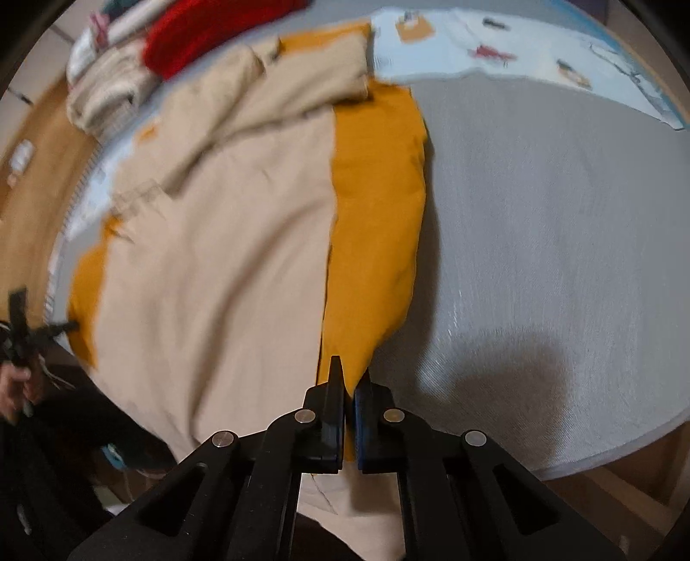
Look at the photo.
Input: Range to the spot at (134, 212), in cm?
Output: 32.2 centimetres.
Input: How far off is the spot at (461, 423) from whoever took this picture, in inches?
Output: It's about 5.9 inches away.
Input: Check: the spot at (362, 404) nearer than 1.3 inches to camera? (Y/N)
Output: N
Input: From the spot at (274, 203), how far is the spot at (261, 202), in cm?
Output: About 1.5 centimetres, straight-line.
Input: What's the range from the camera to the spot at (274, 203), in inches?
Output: Its depth is about 8.4 inches.
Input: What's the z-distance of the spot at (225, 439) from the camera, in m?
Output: 0.065 metres or so.
